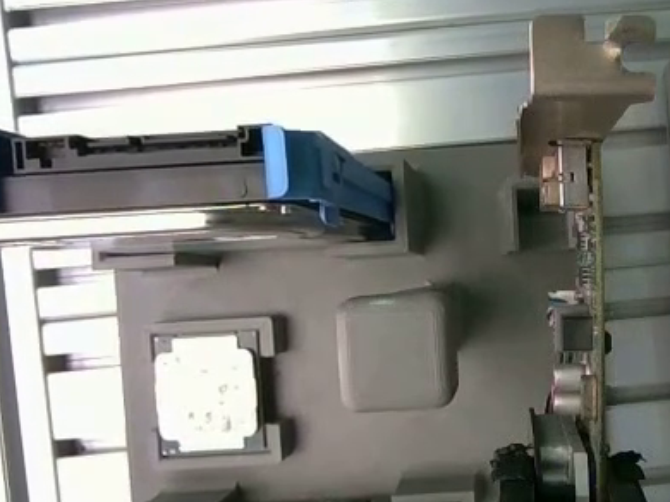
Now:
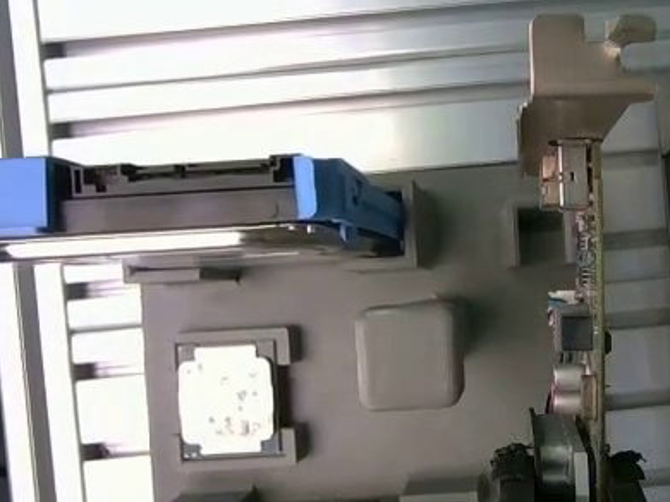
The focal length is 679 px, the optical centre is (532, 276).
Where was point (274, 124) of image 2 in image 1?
[261, 99]
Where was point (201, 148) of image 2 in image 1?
[179, 125]
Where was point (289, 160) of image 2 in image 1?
[258, 131]
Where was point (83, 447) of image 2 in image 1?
[56, 443]
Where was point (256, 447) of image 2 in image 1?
[239, 444]
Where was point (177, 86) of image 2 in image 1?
[152, 59]
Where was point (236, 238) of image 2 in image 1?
[202, 219]
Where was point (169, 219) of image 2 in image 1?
[124, 198]
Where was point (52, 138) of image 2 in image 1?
[18, 114]
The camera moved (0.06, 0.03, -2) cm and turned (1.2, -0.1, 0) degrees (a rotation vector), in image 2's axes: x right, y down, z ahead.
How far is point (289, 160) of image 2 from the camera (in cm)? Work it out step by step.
Match in image 1: (258, 131)
Lens distortion: small
Without the rotation = (258, 131) rotated by (-1.2, 0.1, 0) degrees = (261, 146)
Parallax in x = 261 - 289 = -28 px
Pixels from centre = 261 - 532 = -271 px
Depth = (focal length * move right - pixels from centre * move ahead) / parallax = (679 * 0.06 - (-271) * (-2)) / (-28) = (40.74 - 542) / (-28) = -501.26 / (-28) = 17.9 cm
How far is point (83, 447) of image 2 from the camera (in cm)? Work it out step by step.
Match in image 1: (56, 443)
Lens distortion: too large to triangulate
Depth by eye ≈ 33.3 cm
